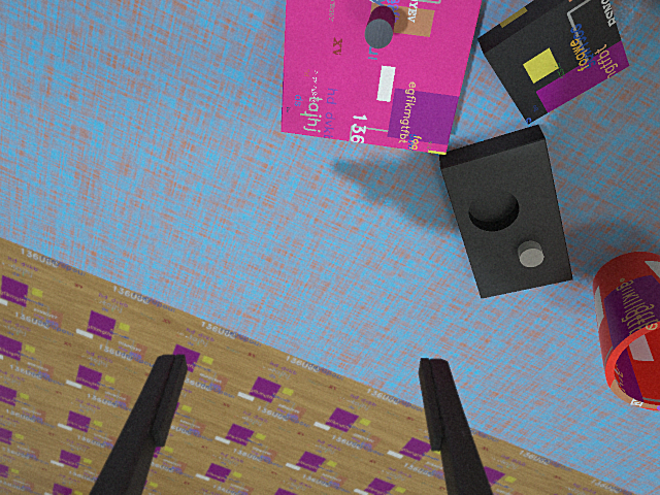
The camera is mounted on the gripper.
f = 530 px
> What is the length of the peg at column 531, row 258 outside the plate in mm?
6
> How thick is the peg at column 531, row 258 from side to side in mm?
11
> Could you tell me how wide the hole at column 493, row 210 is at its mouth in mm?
22
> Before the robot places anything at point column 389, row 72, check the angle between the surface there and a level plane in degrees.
0
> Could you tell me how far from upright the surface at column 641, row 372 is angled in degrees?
9
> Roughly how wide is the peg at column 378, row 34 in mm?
9
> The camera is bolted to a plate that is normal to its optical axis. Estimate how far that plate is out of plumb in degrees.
55
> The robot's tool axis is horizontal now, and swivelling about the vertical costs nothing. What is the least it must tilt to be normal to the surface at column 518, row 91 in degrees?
61
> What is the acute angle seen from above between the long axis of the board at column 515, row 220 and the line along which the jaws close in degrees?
67
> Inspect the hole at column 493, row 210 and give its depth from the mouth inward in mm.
9
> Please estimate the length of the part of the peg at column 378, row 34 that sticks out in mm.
23
